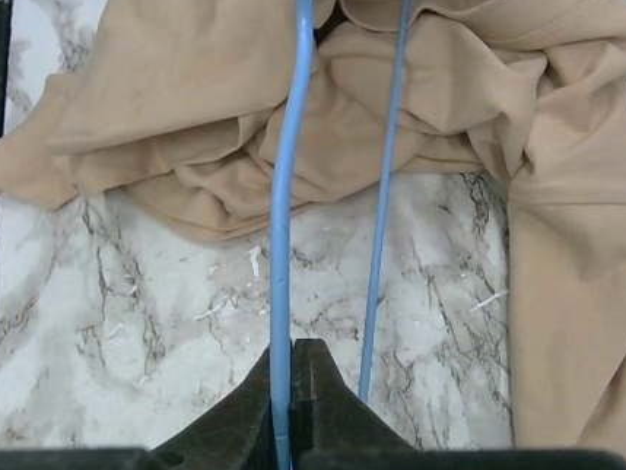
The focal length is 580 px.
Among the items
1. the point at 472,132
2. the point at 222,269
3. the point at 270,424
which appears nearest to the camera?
the point at 270,424

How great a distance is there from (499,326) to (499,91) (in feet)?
0.382

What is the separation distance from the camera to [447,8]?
0.277 meters

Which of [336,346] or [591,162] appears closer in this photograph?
[591,162]

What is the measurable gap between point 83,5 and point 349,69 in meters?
0.256

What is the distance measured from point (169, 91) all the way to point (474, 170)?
17.4 cm

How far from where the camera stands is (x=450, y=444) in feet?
0.899

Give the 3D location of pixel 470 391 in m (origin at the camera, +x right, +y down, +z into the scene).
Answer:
(0.079, 0.078, 0.281)

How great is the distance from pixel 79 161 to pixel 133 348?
0.111 metres

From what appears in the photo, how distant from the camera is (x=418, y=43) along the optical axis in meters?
0.279

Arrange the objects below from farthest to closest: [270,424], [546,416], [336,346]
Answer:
[336,346]
[546,416]
[270,424]

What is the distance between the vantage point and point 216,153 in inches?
12.81

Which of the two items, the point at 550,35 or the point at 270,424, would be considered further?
the point at 550,35

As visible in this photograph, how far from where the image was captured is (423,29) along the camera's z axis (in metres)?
0.278

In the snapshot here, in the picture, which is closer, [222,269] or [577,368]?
[577,368]

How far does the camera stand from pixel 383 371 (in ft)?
0.965

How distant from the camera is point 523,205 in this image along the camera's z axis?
267 millimetres

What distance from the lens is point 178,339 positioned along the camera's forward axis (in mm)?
326

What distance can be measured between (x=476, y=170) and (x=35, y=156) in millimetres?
275

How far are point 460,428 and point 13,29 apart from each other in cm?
42.7

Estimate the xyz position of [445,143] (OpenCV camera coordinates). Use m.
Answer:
(0.071, -0.048, 0.310)

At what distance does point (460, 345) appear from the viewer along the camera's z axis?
0.952 feet

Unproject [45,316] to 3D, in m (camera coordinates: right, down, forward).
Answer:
(-0.164, 0.050, 0.351)
